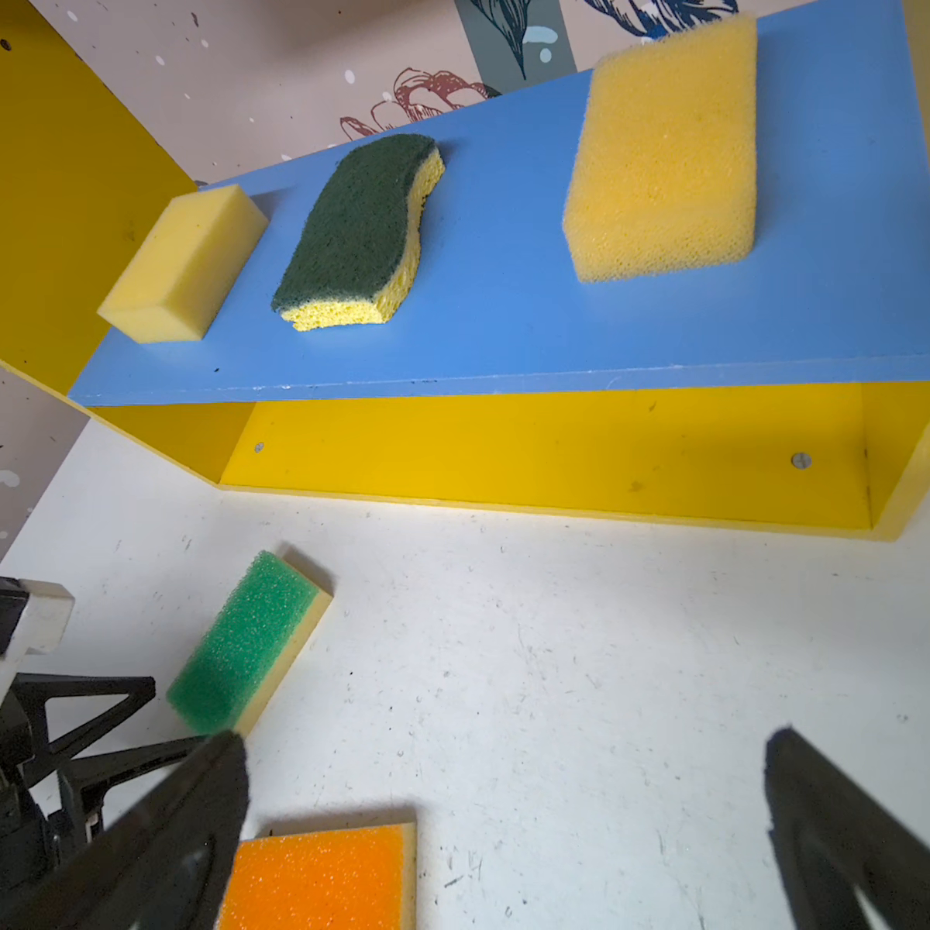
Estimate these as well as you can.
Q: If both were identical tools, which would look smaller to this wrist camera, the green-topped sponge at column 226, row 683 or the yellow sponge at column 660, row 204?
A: the green-topped sponge
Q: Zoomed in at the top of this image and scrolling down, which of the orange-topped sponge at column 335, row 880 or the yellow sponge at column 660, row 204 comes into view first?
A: the yellow sponge
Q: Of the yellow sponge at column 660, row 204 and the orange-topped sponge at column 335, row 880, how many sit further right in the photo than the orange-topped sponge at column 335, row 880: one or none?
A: one
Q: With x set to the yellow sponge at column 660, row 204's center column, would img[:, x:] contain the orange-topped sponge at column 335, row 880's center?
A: no
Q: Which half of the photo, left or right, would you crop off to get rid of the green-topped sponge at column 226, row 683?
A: left
